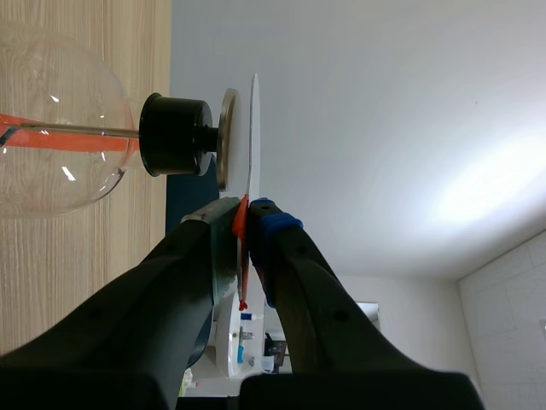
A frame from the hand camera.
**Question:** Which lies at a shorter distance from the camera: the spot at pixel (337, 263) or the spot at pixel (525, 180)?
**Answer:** the spot at pixel (525, 180)

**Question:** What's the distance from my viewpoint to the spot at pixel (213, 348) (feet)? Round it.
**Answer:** 8 ft

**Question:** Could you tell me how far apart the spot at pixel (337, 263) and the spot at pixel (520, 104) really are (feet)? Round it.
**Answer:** 6 ft

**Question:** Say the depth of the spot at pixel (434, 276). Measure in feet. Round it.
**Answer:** 9 ft

